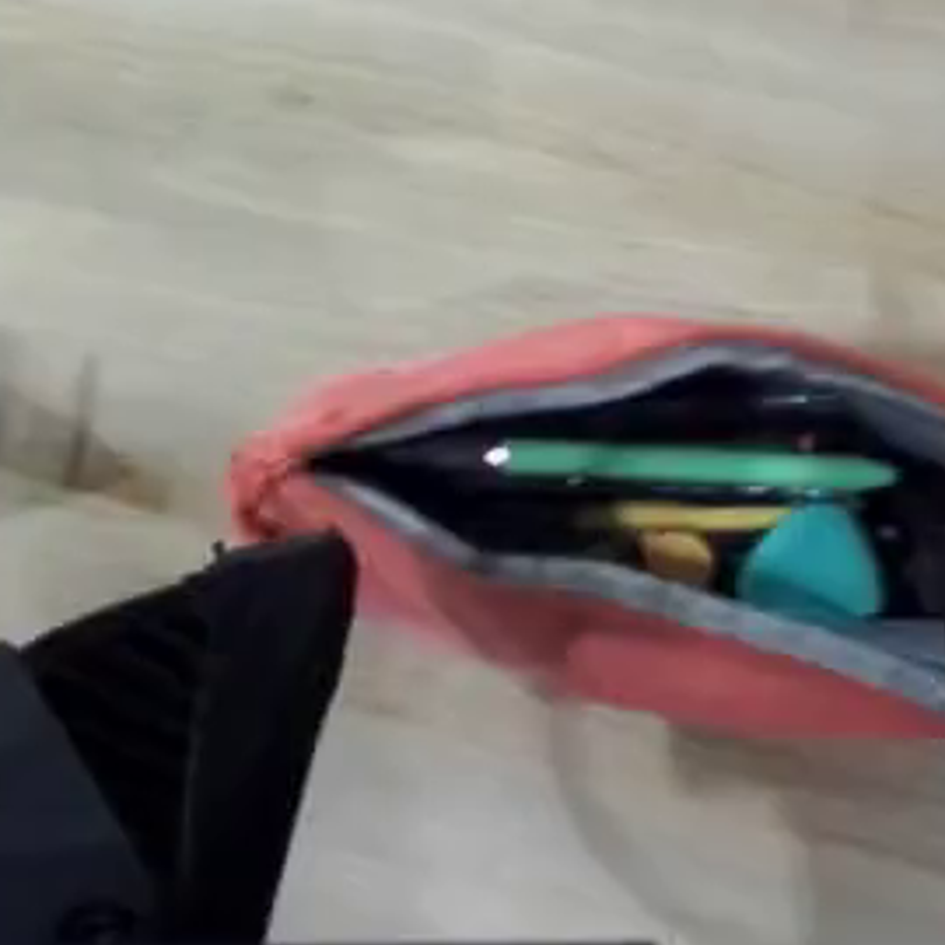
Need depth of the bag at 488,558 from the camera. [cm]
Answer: 32.6
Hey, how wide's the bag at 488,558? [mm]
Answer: 105
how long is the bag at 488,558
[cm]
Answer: 18.0
